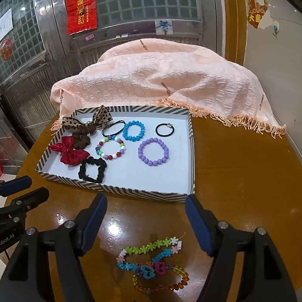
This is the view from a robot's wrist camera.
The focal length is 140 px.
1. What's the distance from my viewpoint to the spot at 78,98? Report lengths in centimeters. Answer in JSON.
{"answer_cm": 43.4}
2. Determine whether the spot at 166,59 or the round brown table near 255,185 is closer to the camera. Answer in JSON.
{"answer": "round brown table near 255,185"}
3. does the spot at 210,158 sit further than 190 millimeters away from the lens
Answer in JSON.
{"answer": true}
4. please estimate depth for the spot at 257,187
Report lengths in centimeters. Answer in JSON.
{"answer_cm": 21.9}
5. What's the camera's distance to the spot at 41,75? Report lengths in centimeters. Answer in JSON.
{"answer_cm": 60.9}
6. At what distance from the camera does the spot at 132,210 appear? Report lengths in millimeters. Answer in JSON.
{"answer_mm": 218}
